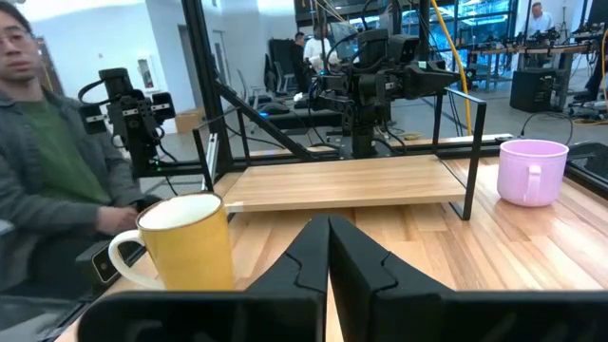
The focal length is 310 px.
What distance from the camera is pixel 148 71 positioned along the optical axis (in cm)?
492.8

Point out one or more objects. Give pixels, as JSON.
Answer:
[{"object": "person", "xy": [43, 171]}]

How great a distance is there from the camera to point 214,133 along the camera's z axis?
2.547 feet

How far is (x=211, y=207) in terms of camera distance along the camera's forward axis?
36.5cm

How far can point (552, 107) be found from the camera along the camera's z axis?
400.0 centimetres

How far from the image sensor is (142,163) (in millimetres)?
848

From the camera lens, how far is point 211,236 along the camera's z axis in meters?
0.33

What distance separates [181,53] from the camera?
17.492 ft

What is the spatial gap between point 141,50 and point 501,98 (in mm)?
5795

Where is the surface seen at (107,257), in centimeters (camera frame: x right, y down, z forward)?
(-26.6, 11.6, 42.3)

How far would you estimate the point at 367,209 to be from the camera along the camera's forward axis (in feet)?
1.78

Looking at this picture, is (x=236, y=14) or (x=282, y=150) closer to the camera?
(x=282, y=150)

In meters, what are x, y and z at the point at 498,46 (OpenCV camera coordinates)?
(2.896, -1.877, 4.493)

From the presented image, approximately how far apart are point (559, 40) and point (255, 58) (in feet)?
14.00

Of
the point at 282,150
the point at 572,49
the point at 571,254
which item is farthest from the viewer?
the point at 572,49

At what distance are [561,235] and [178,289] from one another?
496 mm

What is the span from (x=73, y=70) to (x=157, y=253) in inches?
228.95

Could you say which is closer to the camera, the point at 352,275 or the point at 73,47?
the point at 352,275
